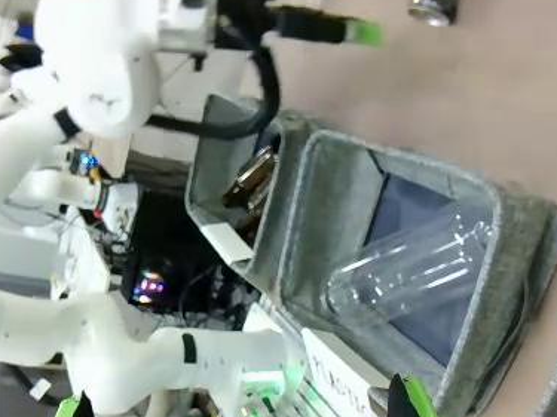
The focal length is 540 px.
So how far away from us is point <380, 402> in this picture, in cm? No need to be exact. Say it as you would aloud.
Forty-seven centimetres.
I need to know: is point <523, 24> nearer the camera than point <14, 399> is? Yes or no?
Yes.
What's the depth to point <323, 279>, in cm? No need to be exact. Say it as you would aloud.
Sixty-seven centimetres.
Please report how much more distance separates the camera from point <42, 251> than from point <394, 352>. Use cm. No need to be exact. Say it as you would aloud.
Four hundred ninety-one centimetres.
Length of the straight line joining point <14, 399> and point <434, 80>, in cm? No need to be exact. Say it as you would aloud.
Four hundred fifty-two centimetres.
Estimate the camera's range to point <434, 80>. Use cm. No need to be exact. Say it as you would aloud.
Sixty-one centimetres.
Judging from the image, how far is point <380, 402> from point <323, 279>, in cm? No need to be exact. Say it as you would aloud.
Twenty-two centimetres.
